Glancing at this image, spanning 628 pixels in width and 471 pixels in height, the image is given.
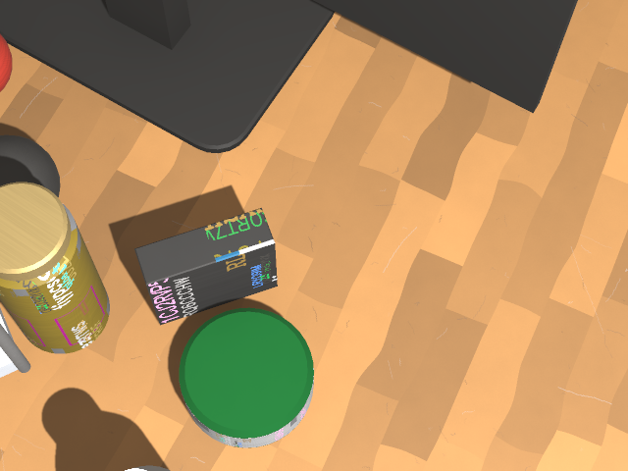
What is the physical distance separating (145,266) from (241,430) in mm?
116

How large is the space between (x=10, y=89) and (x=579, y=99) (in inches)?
16.26

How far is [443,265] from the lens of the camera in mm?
802

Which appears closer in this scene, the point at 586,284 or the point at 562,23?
the point at 562,23

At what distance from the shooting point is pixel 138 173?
0.827 metres

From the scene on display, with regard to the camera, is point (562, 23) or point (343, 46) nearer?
point (562, 23)

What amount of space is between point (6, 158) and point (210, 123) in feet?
0.488

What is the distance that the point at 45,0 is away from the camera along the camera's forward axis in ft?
2.857

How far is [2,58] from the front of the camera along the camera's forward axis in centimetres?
81.7

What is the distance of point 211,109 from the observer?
83.6 cm

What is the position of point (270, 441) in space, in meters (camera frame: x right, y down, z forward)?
(-0.028, 0.130, 0.742)

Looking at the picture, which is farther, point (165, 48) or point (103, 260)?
point (165, 48)

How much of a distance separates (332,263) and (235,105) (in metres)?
0.136

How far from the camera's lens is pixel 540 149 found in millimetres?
837

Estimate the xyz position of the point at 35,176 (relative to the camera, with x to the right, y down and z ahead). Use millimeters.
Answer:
(-180, -39, 763)

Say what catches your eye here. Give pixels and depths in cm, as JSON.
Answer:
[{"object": "box", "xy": [209, 266], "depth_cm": 72.1}, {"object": "jar", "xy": [48, 272], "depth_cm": 65.7}]

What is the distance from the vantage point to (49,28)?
33.91 inches

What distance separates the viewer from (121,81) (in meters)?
0.844
